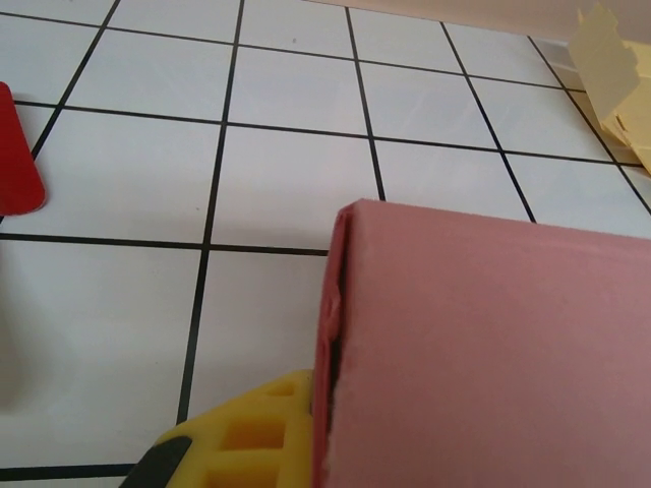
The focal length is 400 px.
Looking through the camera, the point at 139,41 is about 30.3 cm away.
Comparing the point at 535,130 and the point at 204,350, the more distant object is the point at 535,130.
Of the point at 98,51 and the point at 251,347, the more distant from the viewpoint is the point at 98,51.
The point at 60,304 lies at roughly 17.5 cm from the camera.
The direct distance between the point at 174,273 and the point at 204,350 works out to 4.2 cm.
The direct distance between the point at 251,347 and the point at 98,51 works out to 25.1 cm.
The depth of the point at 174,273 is 19.3 cm.
